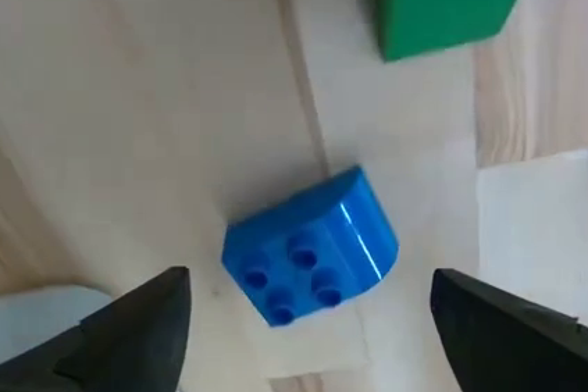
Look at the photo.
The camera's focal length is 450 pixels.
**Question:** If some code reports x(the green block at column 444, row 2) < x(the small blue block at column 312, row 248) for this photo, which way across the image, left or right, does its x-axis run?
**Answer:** left

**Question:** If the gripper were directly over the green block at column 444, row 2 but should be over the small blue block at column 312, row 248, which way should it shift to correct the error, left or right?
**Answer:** left

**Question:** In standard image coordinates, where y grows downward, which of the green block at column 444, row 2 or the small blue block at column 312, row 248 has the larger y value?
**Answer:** the small blue block

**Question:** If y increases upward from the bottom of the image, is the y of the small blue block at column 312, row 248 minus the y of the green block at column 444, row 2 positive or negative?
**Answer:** negative

